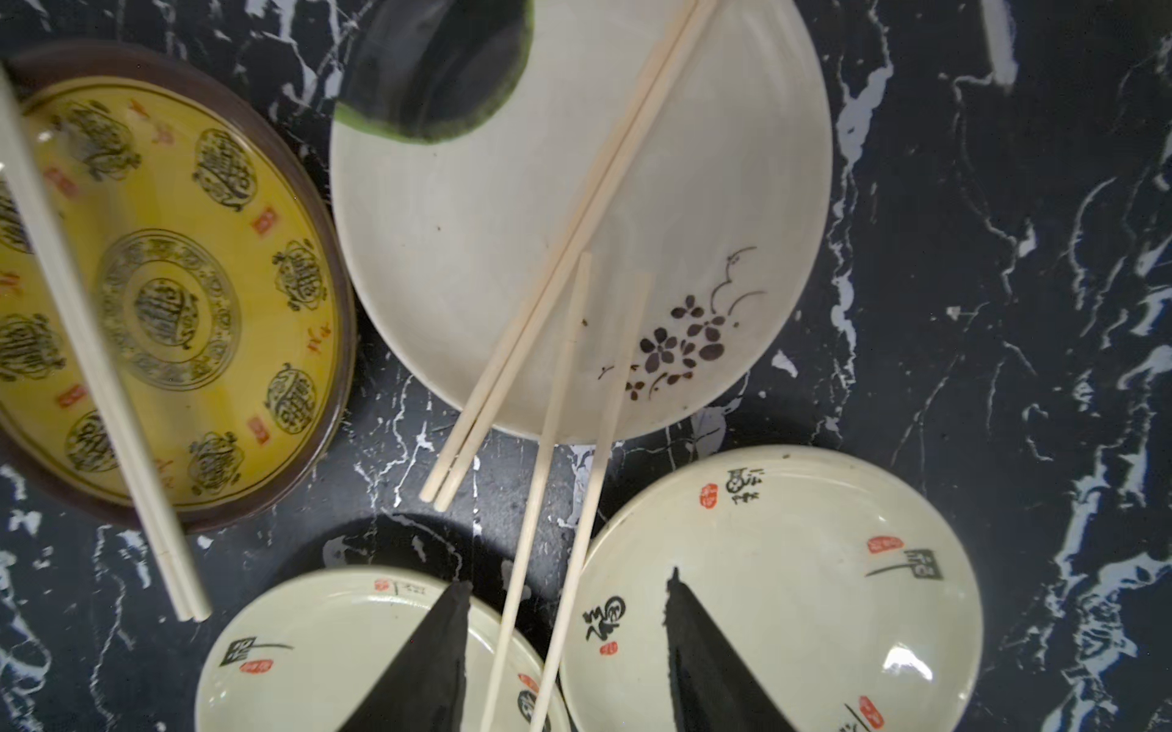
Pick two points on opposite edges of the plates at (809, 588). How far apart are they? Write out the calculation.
Actual size ≈ 14.3 cm
Edges: (578, 588), (978, 588)
Size in the image = 978 − 578 = 400 px
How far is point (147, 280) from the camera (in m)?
0.15
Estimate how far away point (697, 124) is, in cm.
13.2
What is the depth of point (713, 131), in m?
0.13
